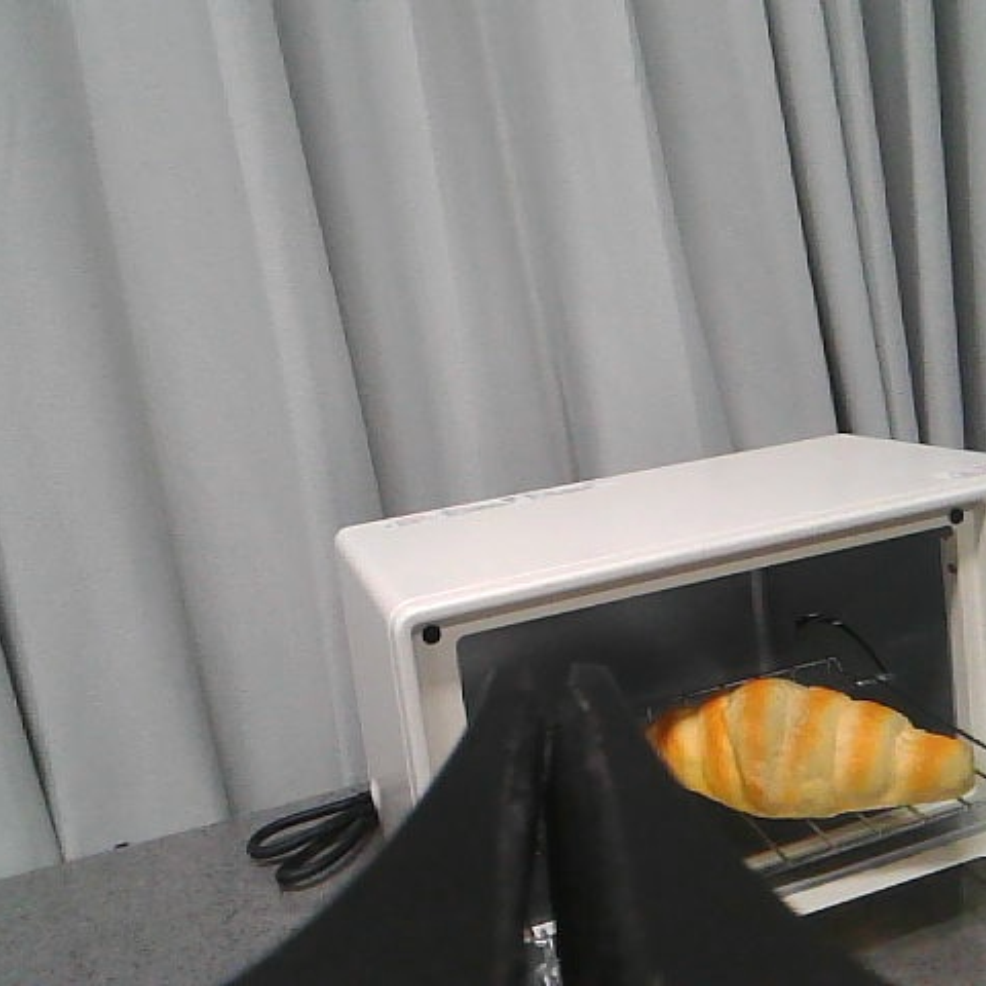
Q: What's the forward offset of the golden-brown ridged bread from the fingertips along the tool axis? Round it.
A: 0.28 m
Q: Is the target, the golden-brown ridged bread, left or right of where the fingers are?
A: Right
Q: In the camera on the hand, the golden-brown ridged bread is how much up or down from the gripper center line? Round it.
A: Down: 0.21 m
